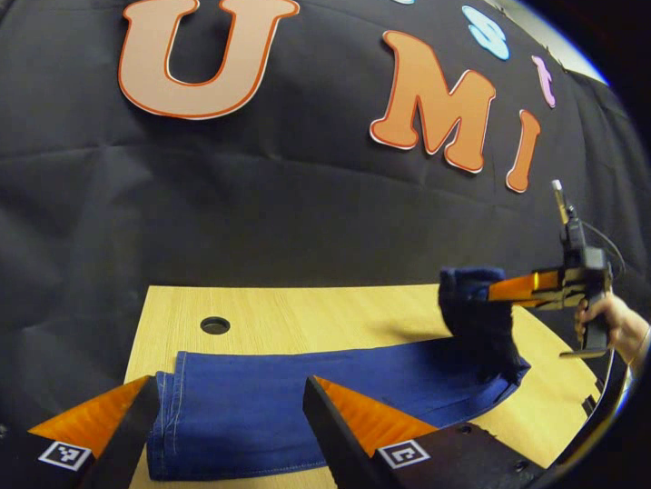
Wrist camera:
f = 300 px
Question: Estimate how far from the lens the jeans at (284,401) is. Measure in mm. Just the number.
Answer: 349

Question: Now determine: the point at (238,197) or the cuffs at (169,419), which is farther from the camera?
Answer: point at (238,197)

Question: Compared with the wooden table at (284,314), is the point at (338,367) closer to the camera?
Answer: yes

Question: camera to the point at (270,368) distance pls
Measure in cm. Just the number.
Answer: 40.3

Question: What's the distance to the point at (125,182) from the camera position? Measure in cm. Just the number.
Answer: 42.4

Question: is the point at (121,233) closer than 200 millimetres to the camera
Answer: no

